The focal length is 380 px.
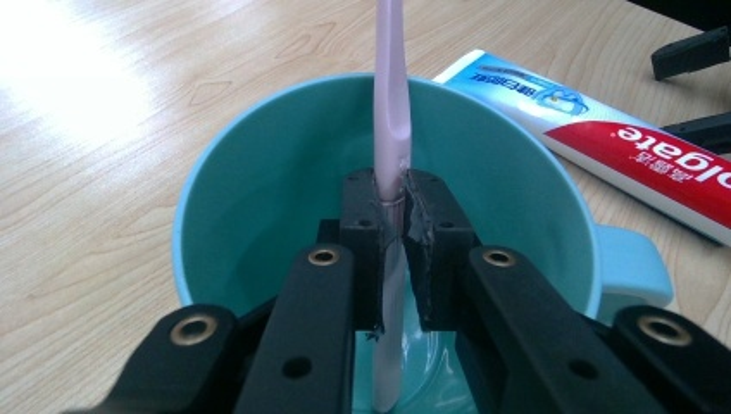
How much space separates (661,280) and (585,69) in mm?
247

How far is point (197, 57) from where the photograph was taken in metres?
0.253

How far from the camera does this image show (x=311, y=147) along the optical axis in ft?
0.320

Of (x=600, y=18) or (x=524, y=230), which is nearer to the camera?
(x=524, y=230)

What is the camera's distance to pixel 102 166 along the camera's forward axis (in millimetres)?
199

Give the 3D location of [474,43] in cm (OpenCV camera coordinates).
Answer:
(8.4, -12.6, 28.8)

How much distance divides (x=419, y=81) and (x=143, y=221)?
16.0 centimetres

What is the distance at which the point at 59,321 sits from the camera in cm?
15.6

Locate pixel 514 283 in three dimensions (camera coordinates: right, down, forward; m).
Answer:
(0.027, 0.014, 0.068)

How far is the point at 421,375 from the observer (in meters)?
0.151

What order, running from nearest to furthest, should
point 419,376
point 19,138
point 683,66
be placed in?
1. point 419,376
2. point 19,138
3. point 683,66

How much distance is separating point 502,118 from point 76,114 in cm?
24.3

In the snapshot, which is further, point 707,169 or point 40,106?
point 40,106

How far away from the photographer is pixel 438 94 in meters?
0.089

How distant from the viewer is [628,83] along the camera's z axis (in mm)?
276

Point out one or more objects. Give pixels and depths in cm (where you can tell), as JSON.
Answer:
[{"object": "pink toothbrush", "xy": [392, 104]}, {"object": "teal mug", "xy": [285, 181], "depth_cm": 9.8}]

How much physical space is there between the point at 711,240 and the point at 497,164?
0.185m

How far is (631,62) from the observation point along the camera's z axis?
0.291m
